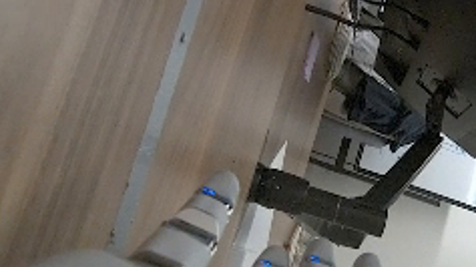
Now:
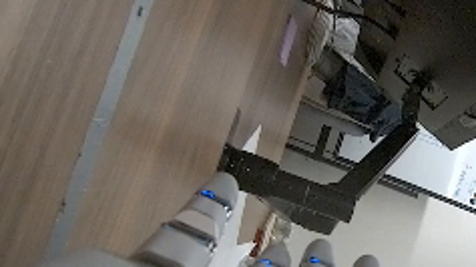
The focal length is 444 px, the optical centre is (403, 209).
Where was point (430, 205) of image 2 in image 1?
[452, 213]
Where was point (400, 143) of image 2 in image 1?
[426, 154]
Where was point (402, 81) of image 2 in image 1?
[424, 90]
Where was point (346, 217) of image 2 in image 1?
[376, 231]
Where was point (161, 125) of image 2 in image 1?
[200, 149]
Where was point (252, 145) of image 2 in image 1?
[278, 162]
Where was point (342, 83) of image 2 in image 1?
[362, 95]
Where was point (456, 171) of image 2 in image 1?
out of view
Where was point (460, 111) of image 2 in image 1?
out of view
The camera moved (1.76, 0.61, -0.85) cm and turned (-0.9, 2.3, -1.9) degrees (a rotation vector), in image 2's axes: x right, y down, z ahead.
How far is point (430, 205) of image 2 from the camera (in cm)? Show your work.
Same point in image 1: (452, 213)
Lens distortion: small
With the camera's turn undone = (452, 213) rotated by (0.9, -2.3, 1.9) degrees = (434, 207)
Shift in x = 434 - 430 = 4 px, too small to triangulate
Estimated depth ≈ 231.6 cm
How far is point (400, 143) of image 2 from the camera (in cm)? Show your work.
Same point in image 1: (426, 154)
Lens distortion: small, but non-square pixels can throw off triangulation
Estimated depth ≈ 89.7 cm
